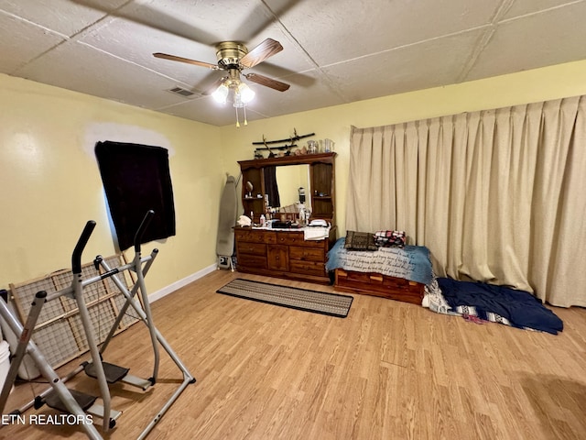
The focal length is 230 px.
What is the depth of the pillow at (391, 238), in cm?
293.6
